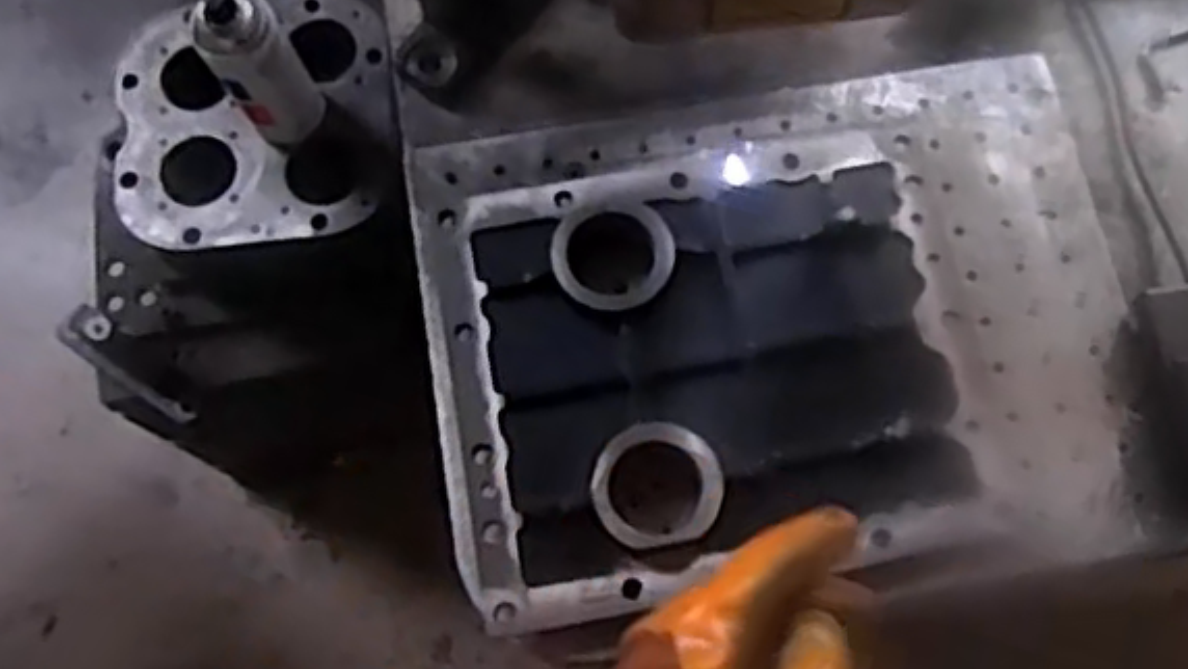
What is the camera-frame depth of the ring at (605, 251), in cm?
57.2
